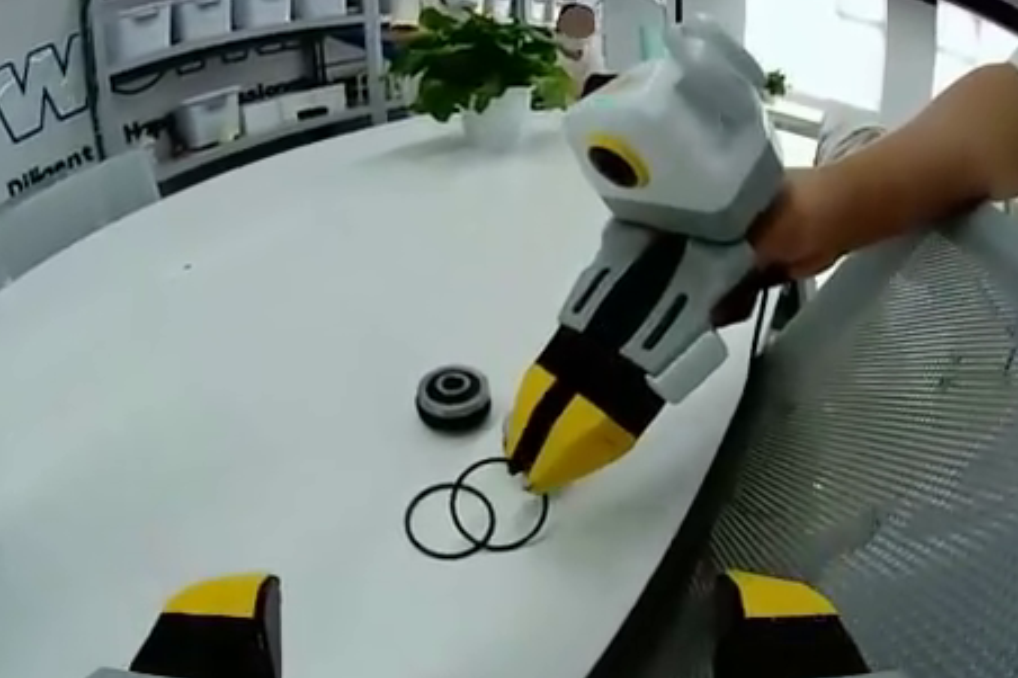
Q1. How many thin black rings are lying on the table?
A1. Two thin black rings.

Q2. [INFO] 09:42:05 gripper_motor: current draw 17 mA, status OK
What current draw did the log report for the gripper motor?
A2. The log reported a current draw of 17 mA.

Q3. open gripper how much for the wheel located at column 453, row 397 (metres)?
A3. about 0.043 metres

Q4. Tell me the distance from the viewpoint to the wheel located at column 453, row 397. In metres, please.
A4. about 0.265 metres

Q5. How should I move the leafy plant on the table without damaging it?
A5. Lift it by its white pot with a steady grip rather than pulling on the leaves.

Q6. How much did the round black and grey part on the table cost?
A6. Can't tell from the photo.

